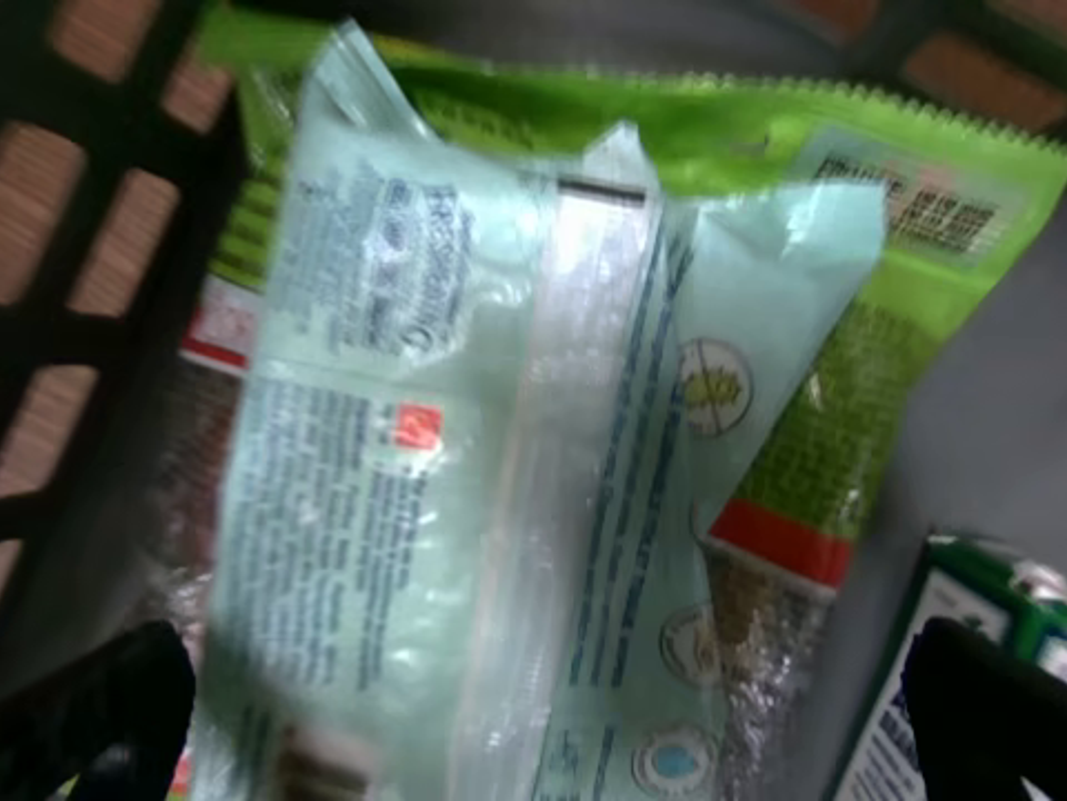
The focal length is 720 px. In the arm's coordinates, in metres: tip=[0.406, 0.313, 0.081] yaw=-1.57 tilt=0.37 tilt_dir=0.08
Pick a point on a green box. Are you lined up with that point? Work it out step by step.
Green box: at (1052, 621)
Spot straight below the gripper: (547, 652)
Offset right in the image ≈ 0.076 m
Offset up in the image ≈ 0.000 m
Image right, in the arm's axes = (cos(yaw), sin(yaw)) = (cos(-1.57), sin(-1.57)) = (0.001, -1.000)
Image up, in the arm's axes = (-sin(yaw), cos(yaw)) = (1.000, 0.001)
Move = offset right * image right + offset up * image up = 0.076 * (0.001, -1.000) + 0.000 * (1.000, 0.001) = (0.000, -0.076) m
New position = tip + move = (0.406, 0.313) + (0.000, -0.076) = (0.406, 0.237) m
Length of the move = sqrt(0.000^2 + (-0.076)^2) = 0.076 m
Lined up (within 0.02 m)? 0.076 >= 0.02, so no
